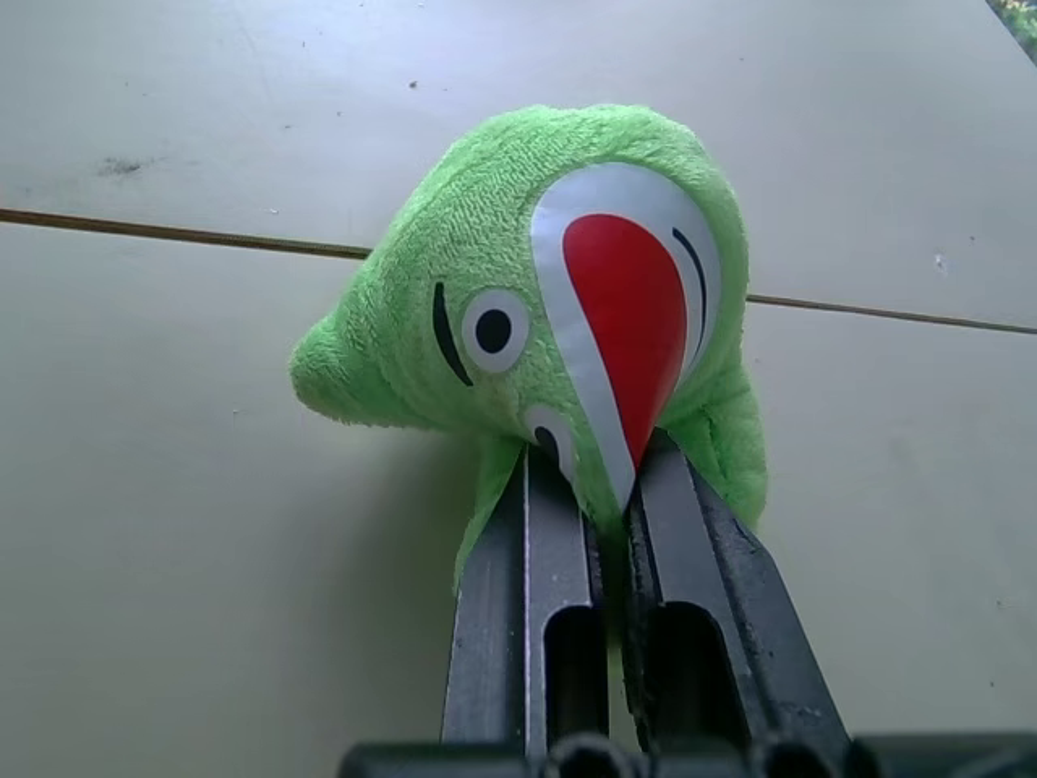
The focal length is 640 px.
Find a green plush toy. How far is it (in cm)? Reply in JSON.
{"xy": [548, 300], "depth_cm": 7.8}
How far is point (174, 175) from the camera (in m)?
0.138
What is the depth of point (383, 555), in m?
0.112
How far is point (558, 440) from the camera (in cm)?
7.6
